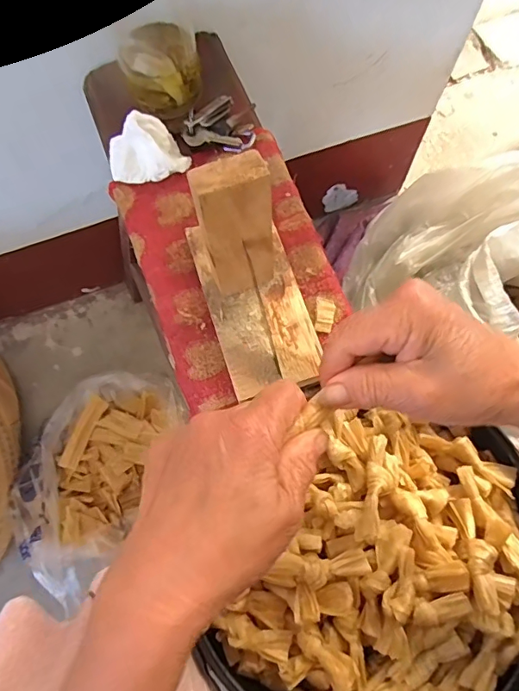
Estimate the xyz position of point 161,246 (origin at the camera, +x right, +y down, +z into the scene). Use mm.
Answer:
(-82, -83, 407)

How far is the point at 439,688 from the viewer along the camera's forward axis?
360 mm

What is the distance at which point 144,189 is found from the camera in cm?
41.9

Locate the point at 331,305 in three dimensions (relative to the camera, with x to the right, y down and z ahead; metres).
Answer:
(0.057, -0.031, 0.380)

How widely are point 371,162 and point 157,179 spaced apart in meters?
0.513

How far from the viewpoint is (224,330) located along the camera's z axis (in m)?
0.363

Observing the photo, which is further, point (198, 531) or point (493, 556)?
point (493, 556)

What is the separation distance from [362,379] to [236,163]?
13.7 cm

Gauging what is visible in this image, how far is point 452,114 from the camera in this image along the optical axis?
3.347 ft

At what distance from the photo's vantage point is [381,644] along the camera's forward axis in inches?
13.60

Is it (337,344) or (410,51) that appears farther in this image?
(410,51)

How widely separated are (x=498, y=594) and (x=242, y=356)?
0.840ft

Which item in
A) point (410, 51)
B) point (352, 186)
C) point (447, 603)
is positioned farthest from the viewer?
point (352, 186)

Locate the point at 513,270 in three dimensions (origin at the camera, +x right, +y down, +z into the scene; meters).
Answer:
(0.316, -0.094, 0.602)

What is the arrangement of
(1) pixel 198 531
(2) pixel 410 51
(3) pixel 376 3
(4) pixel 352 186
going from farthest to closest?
(4) pixel 352 186 > (2) pixel 410 51 > (3) pixel 376 3 > (1) pixel 198 531

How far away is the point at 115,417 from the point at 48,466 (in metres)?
0.113

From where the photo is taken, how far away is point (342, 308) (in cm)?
38.3

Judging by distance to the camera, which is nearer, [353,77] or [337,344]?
[337,344]

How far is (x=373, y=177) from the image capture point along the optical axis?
0.862 meters

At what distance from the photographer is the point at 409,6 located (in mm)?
550

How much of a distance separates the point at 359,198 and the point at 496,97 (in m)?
0.421

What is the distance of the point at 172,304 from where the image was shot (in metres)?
0.390

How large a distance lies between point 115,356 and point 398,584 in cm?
62.4
